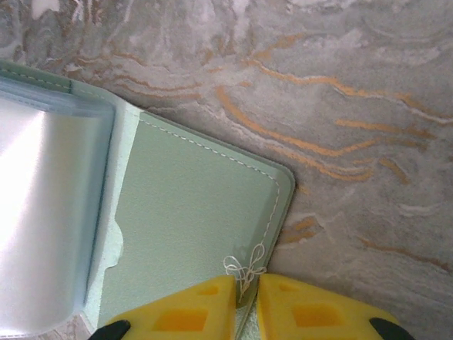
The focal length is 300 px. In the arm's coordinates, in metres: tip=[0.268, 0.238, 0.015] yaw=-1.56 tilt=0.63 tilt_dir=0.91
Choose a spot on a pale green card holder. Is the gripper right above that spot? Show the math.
Pale green card holder: at (194, 200)
Spot straight below the gripper: (252, 286)
Offset right in the image ≈ -0.021 m
Offset up in the image ≈ 0.025 m
Image right, in the arm's axes = (cos(yaw), sin(yaw)) = (cos(-1.56), sin(-1.56)) = (0.011, -1.000)
Image up, in the arm's axes = (-sin(yaw), cos(yaw)) = (1.000, 0.011)
Move = offset right × image right + offset up × image up = -0.021 × (0.011, -1.000) + 0.025 × (1.000, 0.011) = (0.025, 0.021) m
Target = tip + move = (0.268, 0.238) + (0.025, 0.021) = (0.293, 0.259) m
Distance to move = √(0.025² + 0.021²) = 0.033 m
Lined up (within 0.02 m)? 0.033 ≥ 0.02, so no
